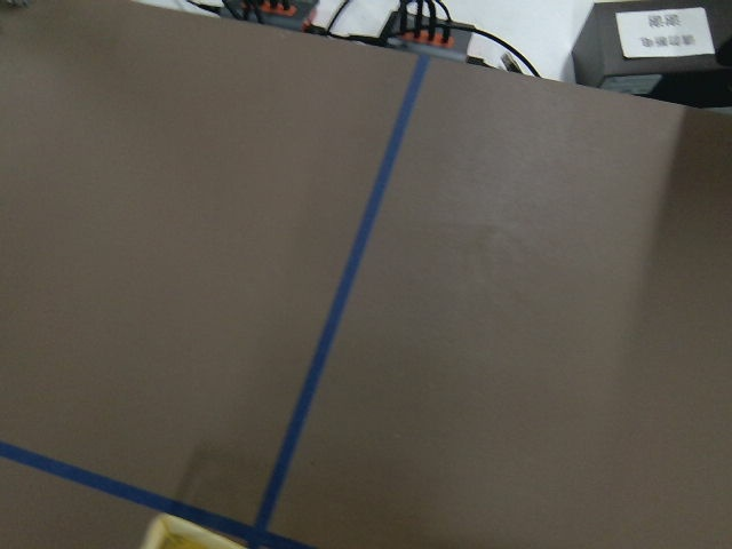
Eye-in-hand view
Distance of the surface at [108, 150] from the lens? -> roughly 419 mm
the surface at [459, 281] further than 800 mm from cam
Answer yes or no. -> no
need distance the surface at [479, 352] to the surface at [327, 45] -> roughly 275 mm
Checking: how far is the surface at [479, 352] from my camera right now? -> roughly 382 mm
How much further from the lens than the surface at [225, 511] is the surface at [593, 97]? -> roughly 57 mm
how far away is the surface at [18, 348] from the surface at [593, 97] -> roughly 480 mm
What's the depth to the surface at [18, 348]? -> roughly 389 mm
The surface at [327, 45] — depth? -> roughly 434 mm
